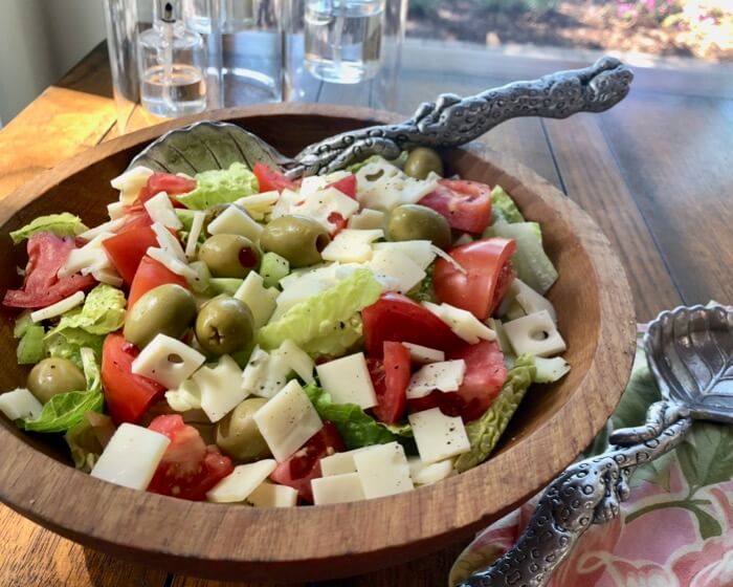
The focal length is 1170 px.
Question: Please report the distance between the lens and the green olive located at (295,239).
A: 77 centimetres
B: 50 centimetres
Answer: B: 50 centimetres

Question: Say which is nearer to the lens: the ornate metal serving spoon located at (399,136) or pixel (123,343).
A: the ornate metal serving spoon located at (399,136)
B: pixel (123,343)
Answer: B: pixel (123,343)

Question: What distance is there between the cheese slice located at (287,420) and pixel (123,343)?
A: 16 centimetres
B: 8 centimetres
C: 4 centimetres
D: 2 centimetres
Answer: B: 8 centimetres

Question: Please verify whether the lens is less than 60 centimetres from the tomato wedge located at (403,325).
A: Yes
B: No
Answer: A: Yes

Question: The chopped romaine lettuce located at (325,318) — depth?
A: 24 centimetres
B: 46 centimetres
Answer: B: 46 centimetres

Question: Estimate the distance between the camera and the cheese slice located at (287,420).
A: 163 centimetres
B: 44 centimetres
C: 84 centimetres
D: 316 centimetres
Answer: B: 44 centimetres

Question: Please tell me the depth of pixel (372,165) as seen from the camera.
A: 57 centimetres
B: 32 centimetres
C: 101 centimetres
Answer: A: 57 centimetres

